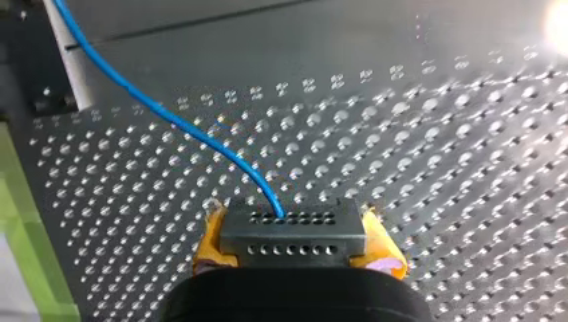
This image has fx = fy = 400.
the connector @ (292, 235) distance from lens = 117 millimeters
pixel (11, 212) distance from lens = 389 millimeters
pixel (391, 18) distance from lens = 259 millimeters
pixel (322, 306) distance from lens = 78 millimeters
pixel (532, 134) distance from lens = 263 millimeters
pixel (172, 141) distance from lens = 325 millimeters
